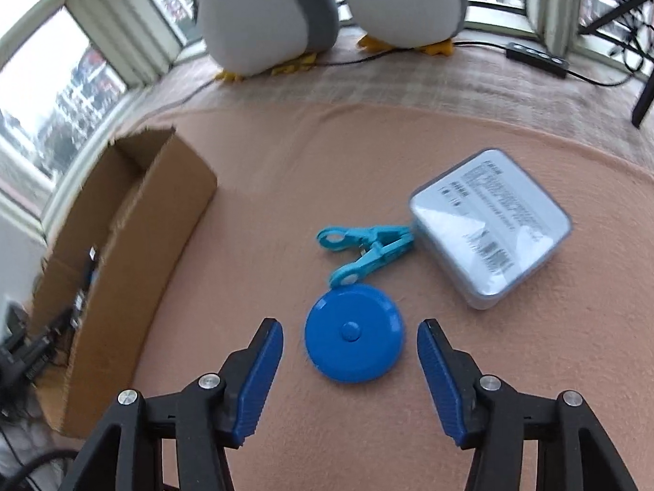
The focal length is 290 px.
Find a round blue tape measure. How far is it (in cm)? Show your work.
Pixel: (353, 327)
Endpoints: (305, 344), (403, 324)
Size in the image = √((403 − 305)² + (344 − 324)²) = 100 px
Physical size ≈ 5.0 cm
Depth = focal length × physical size / size in the image = 290 × 5.0 / 100 = 14.5 cm
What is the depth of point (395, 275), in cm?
15.8
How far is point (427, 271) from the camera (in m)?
0.155
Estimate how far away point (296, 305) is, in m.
0.166
